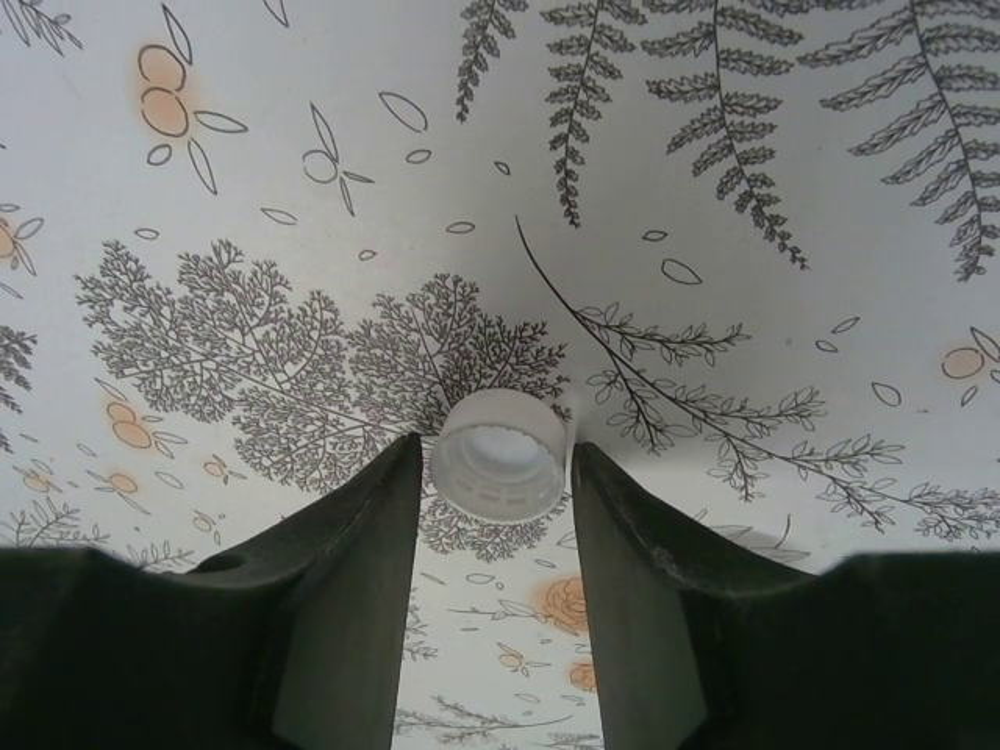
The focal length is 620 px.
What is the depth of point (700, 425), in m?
0.139
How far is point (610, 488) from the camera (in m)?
0.109
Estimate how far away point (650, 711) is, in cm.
7.3
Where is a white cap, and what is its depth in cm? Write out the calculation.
Position in the image: (497, 460)
Edges: (433, 452), (565, 459)
Apparent span = sqrt((565 - 433)^2 + (459 - 452)^2) = 132 px
Actual span ≈ 3.0 cm
Distance = focal length * actual span / apparent span = 620 * 3.0 / 132 = 14.1 cm
